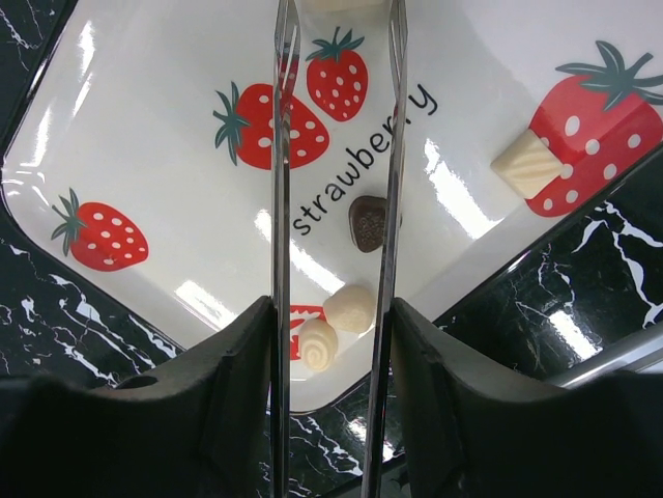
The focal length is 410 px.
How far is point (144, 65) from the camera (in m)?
0.216
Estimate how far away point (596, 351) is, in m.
0.269
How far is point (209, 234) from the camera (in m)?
0.257
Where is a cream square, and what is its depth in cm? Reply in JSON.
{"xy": [526, 164], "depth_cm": 20.7}
